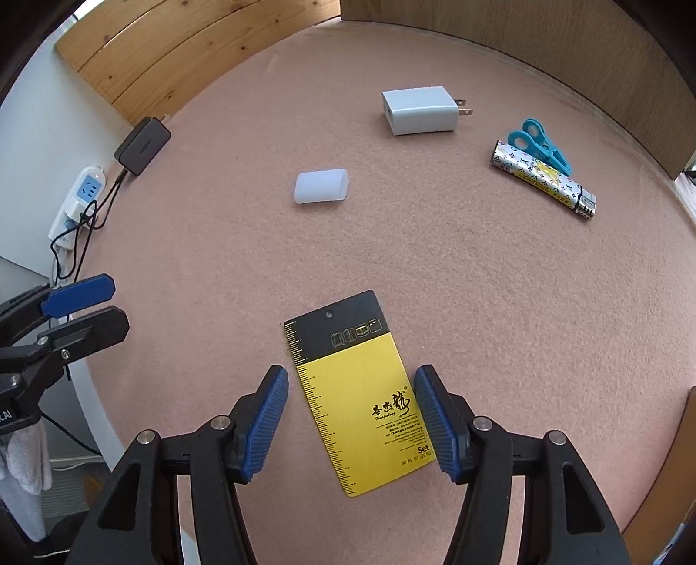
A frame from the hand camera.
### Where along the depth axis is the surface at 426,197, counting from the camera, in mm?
That's 143 millimeters.

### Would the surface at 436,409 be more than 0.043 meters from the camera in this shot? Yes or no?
yes

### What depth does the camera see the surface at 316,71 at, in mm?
The depth is 202 millimeters.

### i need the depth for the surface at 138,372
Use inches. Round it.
6 inches or so.

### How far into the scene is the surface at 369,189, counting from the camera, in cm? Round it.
The depth is 15 centimeters.

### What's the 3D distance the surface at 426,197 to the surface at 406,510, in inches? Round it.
Around 7 inches.

